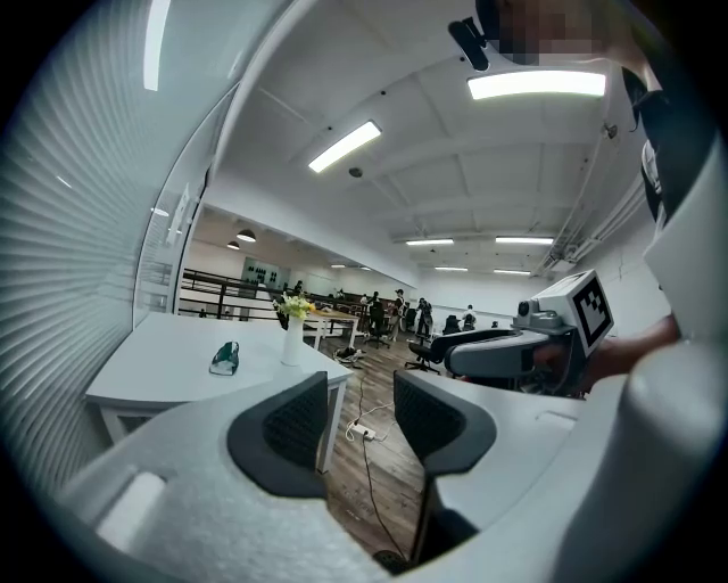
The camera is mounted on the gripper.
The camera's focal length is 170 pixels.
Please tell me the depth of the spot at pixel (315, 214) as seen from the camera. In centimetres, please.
Depth: 373.7 centimetres.

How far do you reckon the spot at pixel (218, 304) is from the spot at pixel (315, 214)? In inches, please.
Roughly 110.0 inches in a straight line.

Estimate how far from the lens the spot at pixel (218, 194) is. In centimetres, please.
That's 222.9 centimetres.

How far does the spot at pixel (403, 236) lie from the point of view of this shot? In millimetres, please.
Approximately 5597 millimetres.

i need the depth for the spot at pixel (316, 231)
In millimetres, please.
I'd say 3808 millimetres.

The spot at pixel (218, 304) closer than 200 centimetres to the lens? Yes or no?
no

